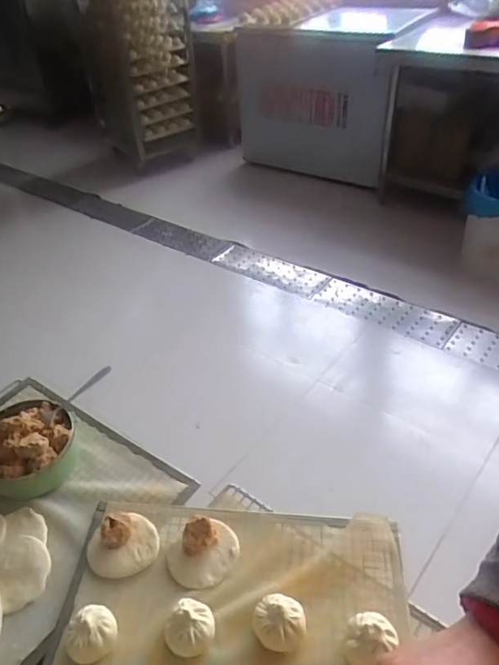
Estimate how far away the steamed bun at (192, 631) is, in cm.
58.4
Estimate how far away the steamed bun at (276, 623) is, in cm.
57.9
